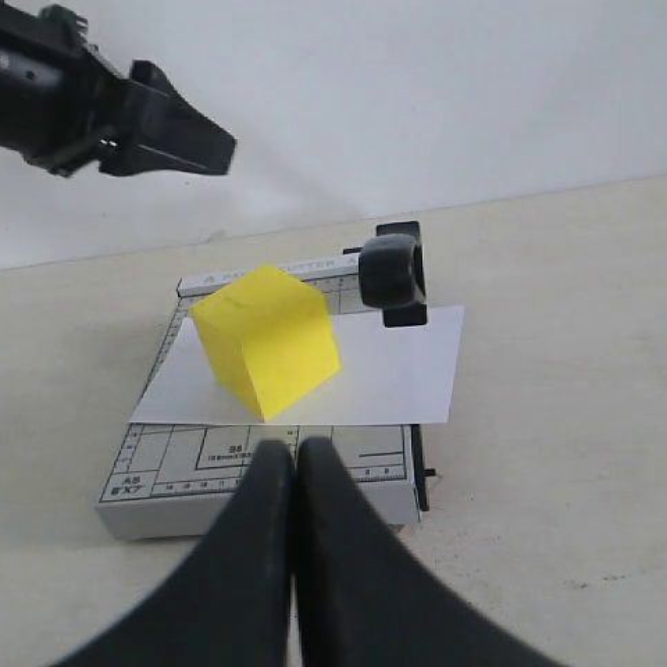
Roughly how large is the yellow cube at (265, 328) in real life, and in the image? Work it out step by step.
Real size ≈ 8.3 cm
Edges: (238, 279), (302, 394)
Size in pixels = sqrt((302 - 238)^2 + (394 - 279)^2) = 132 px
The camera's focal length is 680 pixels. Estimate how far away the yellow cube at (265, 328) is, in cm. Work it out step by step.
Depth = focal length * real size / size in pixels = 680 * 8.3 / 132 = 42.8 cm
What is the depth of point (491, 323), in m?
0.506
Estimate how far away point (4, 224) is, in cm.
73.1
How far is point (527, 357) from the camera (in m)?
0.466
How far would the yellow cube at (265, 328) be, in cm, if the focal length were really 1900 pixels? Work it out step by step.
Depth = focal length * real size / size in pixels = 1900 * 8.3 / 132 = 119.5 cm
